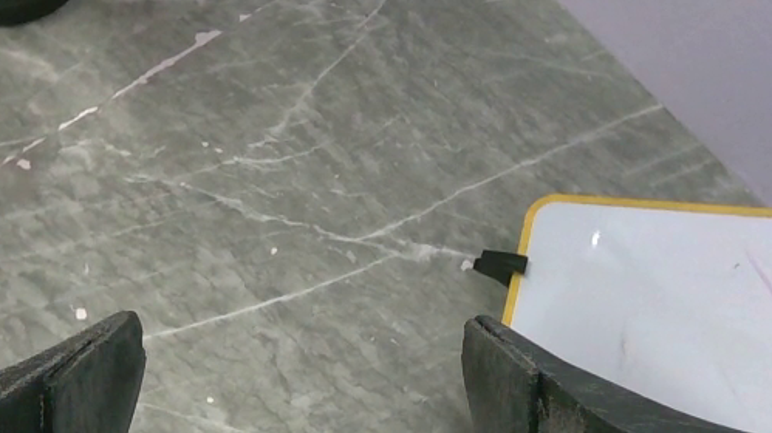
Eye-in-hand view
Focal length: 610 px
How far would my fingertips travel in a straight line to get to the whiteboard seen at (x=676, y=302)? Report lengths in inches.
12.3 inches
